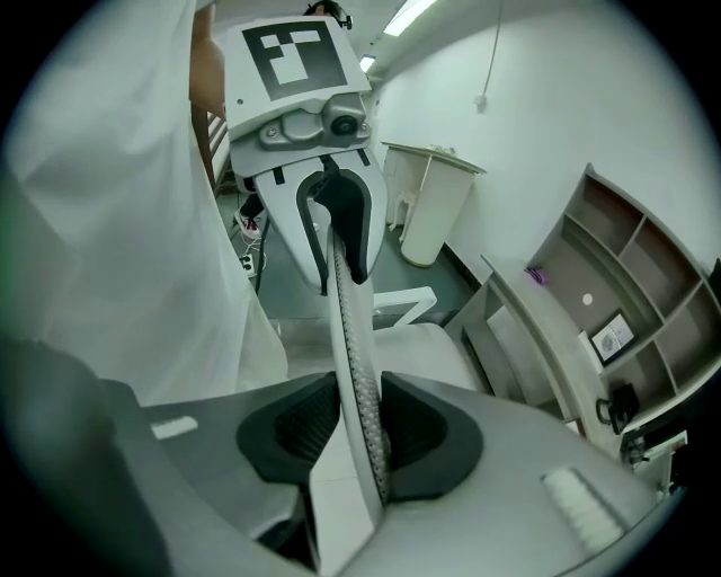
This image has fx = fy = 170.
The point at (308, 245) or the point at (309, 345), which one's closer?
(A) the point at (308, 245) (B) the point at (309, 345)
(A)

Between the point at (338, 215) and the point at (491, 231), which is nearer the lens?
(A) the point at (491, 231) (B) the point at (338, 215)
(B)

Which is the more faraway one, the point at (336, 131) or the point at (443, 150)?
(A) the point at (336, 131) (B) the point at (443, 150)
(B)

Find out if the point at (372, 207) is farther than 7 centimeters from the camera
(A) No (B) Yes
(B)

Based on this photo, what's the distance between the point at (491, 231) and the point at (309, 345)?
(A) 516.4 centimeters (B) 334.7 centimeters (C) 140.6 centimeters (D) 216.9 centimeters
(C)

